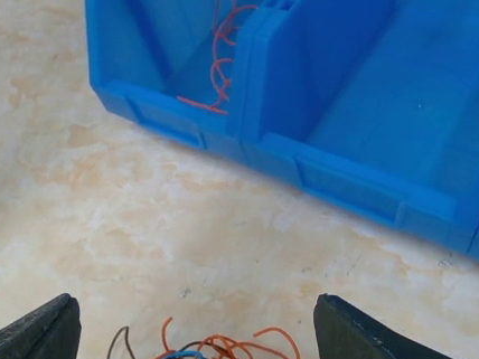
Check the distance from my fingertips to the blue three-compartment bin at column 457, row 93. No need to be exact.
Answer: 12 in
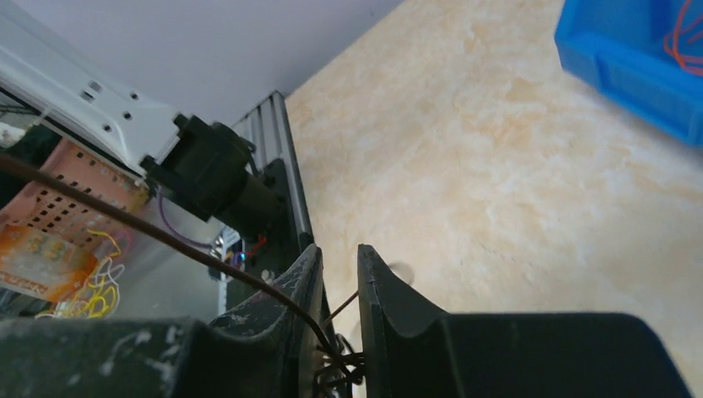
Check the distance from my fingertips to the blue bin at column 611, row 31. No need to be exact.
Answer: 10 in
